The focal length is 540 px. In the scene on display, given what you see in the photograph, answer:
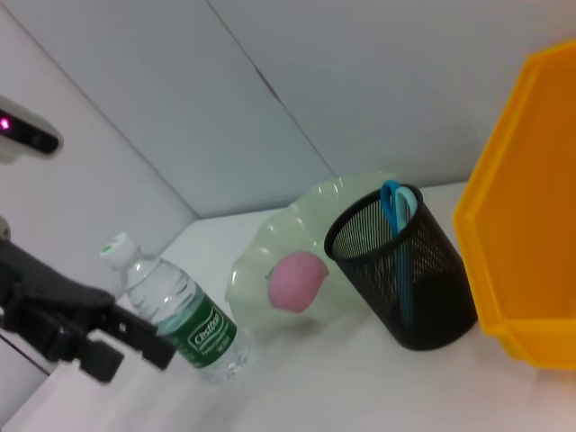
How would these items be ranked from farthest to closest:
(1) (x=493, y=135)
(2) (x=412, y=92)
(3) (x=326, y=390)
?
1. (2) (x=412, y=92)
2. (3) (x=326, y=390)
3. (1) (x=493, y=135)

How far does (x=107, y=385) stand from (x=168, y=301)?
0.890 feet

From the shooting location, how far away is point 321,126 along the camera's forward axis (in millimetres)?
644

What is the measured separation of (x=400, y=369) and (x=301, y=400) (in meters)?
0.092

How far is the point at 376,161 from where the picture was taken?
0.632 metres

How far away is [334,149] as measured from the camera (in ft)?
2.171

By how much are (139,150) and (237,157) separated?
247mm

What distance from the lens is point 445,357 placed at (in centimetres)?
39.8

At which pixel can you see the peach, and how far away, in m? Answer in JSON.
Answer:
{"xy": [297, 280], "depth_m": 0.513}

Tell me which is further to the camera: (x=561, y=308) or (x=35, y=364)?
(x=35, y=364)

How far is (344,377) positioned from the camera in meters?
0.447

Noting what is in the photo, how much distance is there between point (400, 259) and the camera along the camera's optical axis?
0.374 metres

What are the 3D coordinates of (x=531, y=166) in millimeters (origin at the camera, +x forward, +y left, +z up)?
(361, -156, 34)

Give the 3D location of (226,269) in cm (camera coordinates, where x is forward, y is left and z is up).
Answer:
(76.3, 9.5, -7.3)

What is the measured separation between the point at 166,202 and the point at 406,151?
544 millimetres

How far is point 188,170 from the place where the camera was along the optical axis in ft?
2.995

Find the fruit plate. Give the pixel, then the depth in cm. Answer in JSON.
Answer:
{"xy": [262, 261], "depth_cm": 61.1}

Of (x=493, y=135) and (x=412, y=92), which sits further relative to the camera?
(x=412, y=92)

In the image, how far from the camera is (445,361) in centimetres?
39.6
